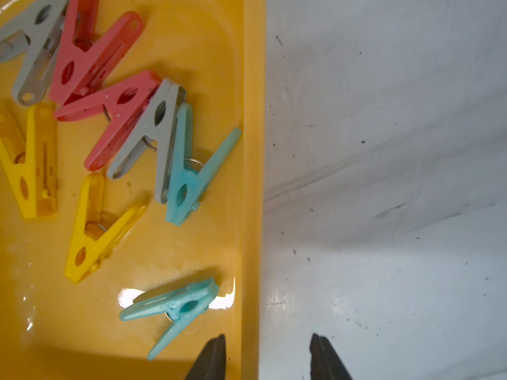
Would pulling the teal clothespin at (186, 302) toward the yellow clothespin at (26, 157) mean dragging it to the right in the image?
no
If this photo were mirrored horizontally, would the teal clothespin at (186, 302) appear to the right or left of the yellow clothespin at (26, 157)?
left
